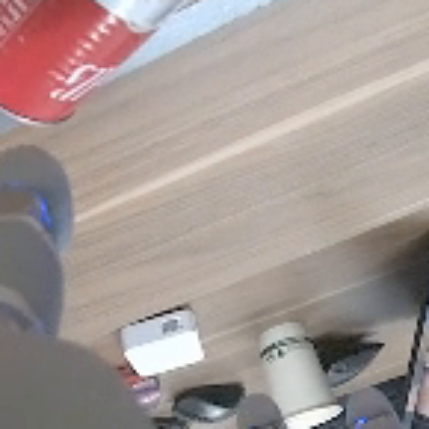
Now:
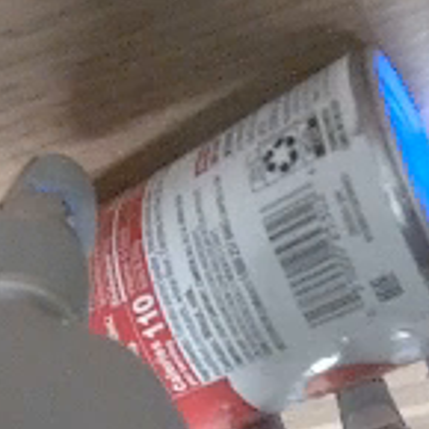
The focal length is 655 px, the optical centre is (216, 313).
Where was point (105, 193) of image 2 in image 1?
out of view
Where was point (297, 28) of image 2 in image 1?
out of view
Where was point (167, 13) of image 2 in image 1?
out of view
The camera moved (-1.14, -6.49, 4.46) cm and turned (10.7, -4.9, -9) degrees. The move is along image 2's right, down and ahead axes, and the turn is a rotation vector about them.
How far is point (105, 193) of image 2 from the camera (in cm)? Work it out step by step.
Match in image 1: out of view, so can't triangulate
Estimated depth ≈ 18.9 cm
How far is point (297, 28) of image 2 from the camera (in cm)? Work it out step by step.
Match in image 1: out of view, so can't triangulate
Estimated depth ≈ 15.0 cm
